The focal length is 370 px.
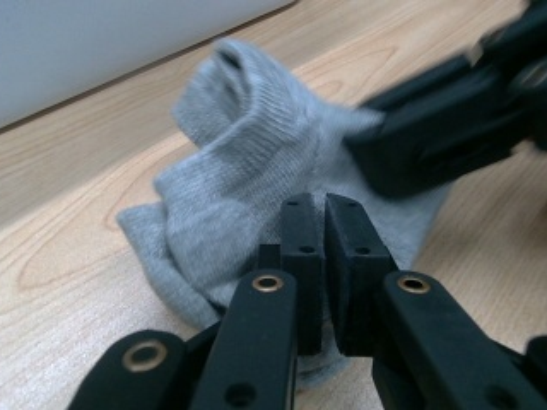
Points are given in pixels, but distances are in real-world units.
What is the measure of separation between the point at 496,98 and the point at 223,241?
72mm

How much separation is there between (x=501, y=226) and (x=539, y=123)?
6.4 centimetres

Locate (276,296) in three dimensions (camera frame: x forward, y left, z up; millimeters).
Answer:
(62, 0, -15)

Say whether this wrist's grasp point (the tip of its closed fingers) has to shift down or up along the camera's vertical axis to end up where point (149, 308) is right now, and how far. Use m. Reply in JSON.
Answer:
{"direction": "down", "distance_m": 0.023}

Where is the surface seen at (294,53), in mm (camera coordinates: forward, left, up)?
(194, -11, 79)

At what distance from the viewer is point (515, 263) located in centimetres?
12.6

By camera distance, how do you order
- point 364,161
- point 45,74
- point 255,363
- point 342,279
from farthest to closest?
point 45,74, point 364,161, point 342,279, point 255,363

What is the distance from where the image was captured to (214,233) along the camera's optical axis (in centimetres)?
8.2

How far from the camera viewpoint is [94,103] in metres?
0.16

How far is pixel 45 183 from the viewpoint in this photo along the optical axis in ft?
0.45

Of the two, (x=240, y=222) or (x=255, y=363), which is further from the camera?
(x=240, y=222)

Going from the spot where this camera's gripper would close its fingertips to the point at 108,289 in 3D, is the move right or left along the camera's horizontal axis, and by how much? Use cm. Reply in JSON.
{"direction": "left", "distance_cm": 6.2}

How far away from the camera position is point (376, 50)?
0.20 meters

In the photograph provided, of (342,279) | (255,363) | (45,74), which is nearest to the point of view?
(255,363)

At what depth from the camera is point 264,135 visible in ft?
0.28

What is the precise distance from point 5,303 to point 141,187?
5.4 cm

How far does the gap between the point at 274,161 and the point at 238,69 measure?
0.081ft

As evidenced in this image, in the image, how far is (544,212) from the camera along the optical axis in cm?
14.1

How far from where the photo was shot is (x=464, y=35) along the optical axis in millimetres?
217

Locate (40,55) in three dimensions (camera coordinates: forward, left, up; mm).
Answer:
(139, 87, 56)

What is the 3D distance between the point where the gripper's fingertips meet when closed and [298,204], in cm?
2.5

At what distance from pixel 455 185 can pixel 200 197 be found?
10.9cm

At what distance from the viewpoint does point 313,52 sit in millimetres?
197

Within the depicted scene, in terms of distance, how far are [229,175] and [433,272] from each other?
0.258 feet

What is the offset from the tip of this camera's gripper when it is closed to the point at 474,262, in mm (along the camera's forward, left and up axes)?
(13, -57, -12)

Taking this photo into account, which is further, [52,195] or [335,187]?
[52,195]

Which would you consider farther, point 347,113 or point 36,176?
point 36,176
